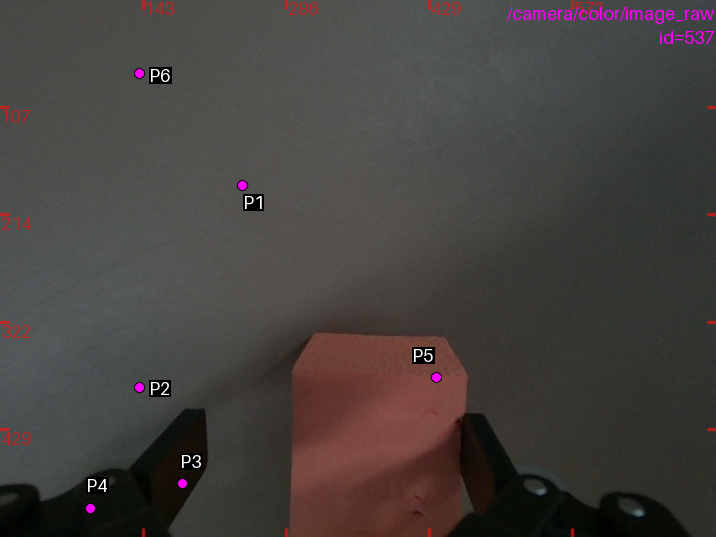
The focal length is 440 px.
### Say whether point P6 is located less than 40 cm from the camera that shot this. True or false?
True

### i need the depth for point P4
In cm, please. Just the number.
9.4

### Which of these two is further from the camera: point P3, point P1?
point P1

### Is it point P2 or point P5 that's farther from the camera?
point P2

